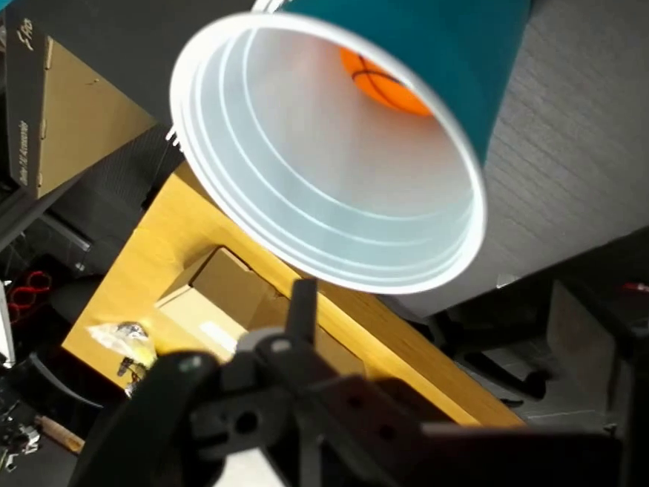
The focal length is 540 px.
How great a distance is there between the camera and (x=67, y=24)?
356 millimetres

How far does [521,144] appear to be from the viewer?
0.861 ft

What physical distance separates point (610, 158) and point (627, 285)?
1.26 metres

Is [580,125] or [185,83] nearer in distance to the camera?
[185,83]

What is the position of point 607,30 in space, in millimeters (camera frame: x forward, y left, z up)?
(207, -109, 81)

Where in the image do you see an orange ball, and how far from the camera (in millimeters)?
(383, 85), 208 millimeters

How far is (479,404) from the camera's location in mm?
443

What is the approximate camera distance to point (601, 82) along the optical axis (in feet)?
0.73

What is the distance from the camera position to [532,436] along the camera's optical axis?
0.309 feet

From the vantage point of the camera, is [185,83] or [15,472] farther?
[15,472]

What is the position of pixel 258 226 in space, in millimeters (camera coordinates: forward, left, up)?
(191, 23, 6)

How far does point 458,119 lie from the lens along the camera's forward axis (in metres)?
0.12

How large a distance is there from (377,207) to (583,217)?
138 mm

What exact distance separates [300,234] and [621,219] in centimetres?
17.1

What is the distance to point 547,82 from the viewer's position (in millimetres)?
233

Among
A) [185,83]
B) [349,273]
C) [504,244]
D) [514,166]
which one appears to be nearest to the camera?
[185,83]

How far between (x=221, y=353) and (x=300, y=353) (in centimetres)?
36.4

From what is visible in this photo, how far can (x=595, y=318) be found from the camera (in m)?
0.13
